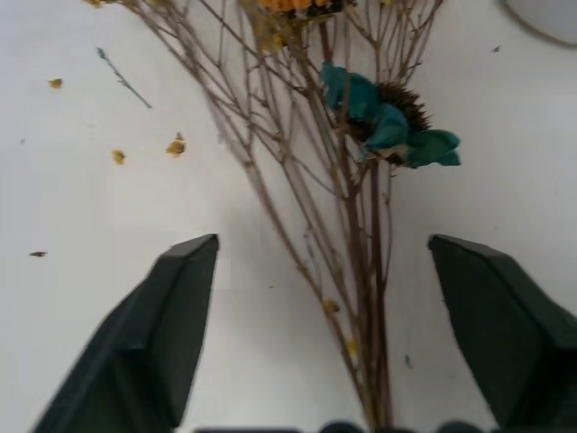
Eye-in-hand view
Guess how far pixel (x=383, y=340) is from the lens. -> Roughly 13.4 cm
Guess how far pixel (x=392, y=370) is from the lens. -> Roughly 13.1 cm
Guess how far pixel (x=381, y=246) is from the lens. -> Roughly 14.2 cm
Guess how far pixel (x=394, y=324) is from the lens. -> Roughly 13.5 cm
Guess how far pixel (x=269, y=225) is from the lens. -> Roughly 15.3 cm
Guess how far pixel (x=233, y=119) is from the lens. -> Roughly 16.7 cm
